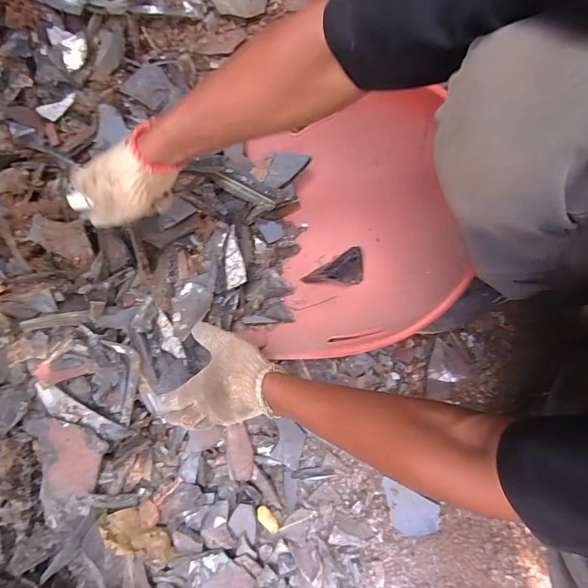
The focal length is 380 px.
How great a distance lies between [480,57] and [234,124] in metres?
0.213

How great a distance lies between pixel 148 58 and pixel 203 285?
1.275ft

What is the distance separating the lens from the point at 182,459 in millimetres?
574

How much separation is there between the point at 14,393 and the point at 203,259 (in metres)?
0.318

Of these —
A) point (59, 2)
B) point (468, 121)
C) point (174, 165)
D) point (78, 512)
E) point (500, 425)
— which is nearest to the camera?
point (468, 121)

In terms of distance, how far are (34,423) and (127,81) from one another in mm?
538

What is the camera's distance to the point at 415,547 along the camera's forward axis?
57.0cm

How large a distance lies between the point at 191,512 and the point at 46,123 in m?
0.647

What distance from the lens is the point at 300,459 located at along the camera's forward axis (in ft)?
1.945

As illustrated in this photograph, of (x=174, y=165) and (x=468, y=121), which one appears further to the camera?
(x=174, y=165)

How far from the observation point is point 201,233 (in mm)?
578

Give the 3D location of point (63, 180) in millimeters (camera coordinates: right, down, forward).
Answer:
(-359, -176, 593)

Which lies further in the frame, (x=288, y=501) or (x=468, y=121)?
(x=288, y=501)

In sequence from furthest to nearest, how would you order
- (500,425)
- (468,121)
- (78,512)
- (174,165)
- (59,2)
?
(59,2), (78,512), (174,165), (500,425), (468,121)

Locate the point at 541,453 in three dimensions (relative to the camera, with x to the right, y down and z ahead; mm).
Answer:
(155, 100, 238)

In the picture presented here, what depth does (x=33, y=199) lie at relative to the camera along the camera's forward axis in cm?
61.6

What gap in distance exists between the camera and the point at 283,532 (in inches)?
22.25

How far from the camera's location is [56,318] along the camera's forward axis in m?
0.549

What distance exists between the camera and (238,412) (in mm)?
462

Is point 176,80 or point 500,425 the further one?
point 176,80

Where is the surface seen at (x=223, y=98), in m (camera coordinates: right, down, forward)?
(-0.065, -0.178, 0.347)

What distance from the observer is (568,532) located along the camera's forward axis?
0.227 m
